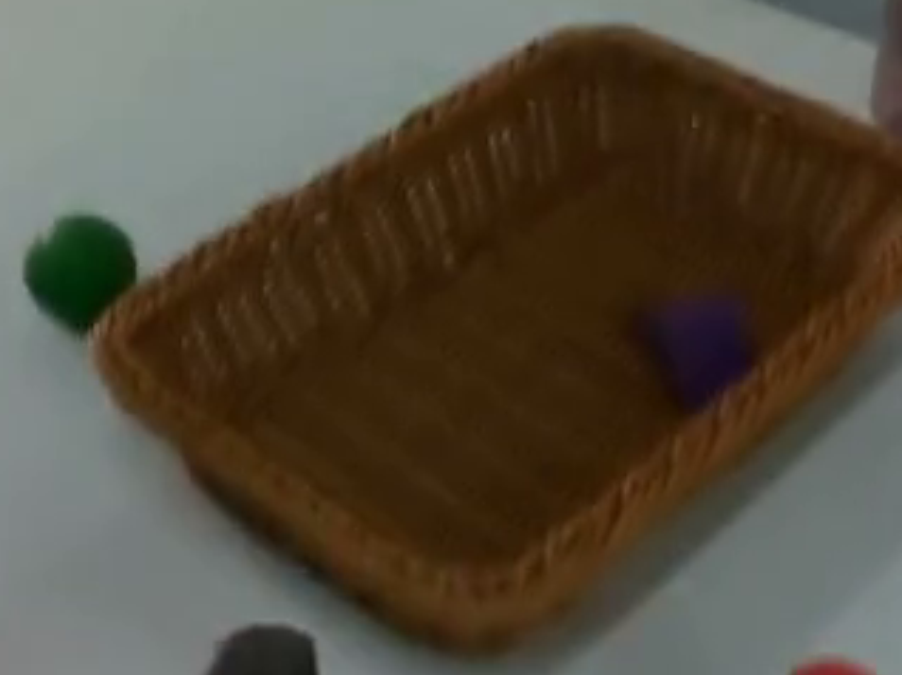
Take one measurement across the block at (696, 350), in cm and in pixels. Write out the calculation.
Physical size ≈ 3.3 cm
Opposite edges: (658, 363), (749, 333)
Apparent size = sqrt((749 - 658)^2 + (363 - 333)^2) = 96 px
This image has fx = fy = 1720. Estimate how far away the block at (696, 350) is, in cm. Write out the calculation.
Distance = focal length * physical size / apparent size = 1720 * 3.3 / 96 = 59.1 cm
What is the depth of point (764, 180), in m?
0.684
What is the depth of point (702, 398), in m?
0.605
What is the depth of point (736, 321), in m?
0.609
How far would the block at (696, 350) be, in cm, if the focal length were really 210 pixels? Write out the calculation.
Distance = focal length * physical size / apparent size = 210 * 3.3 / 96 = 7.2 cm
